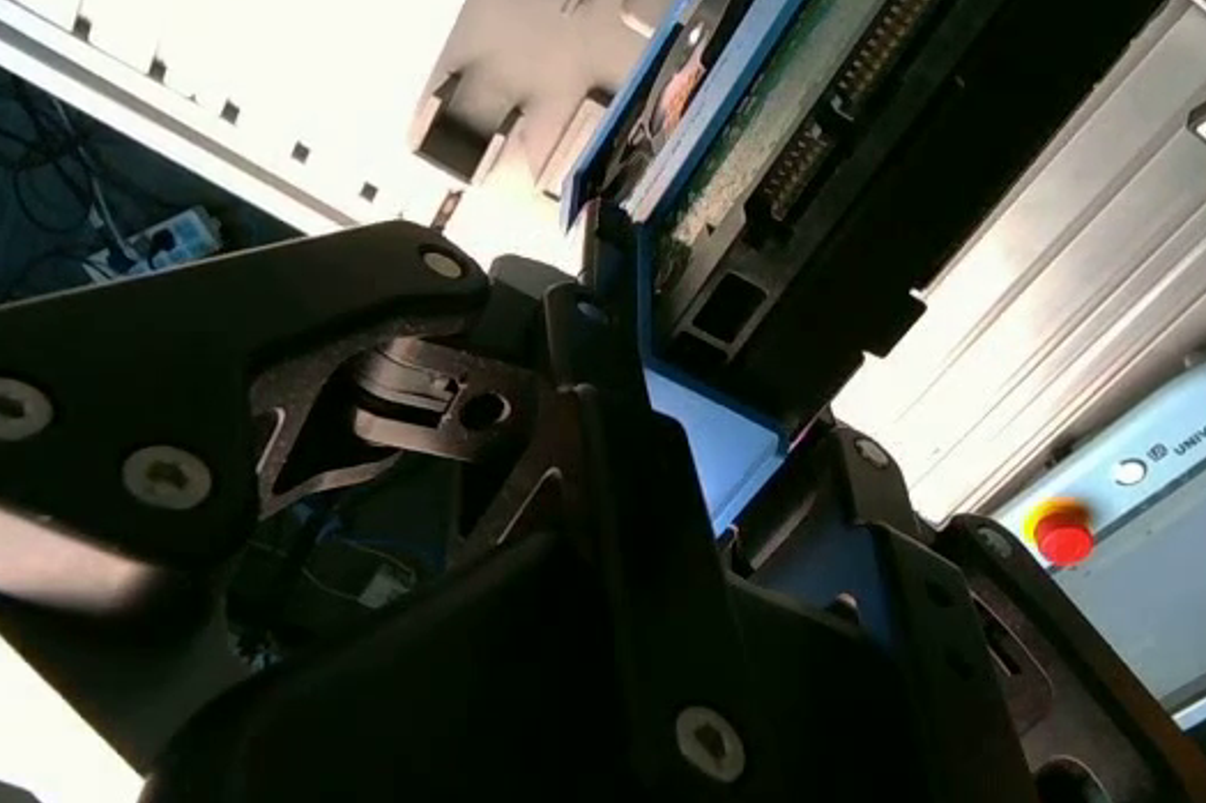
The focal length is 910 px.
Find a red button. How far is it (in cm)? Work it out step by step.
Pixel: (1062, 534)
Opposite edges: (1034, 537), (1092, 537)
Size in pixels = 1092 - 1034 = 58 px
Actual size ~ 3.0 cm
Distance from the camera = focal length * actual size / size in pixels = 910 * 3.0 / 58 = 47.1 cm
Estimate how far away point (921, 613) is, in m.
0.095
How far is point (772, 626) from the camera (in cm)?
8.9
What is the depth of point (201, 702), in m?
0.068
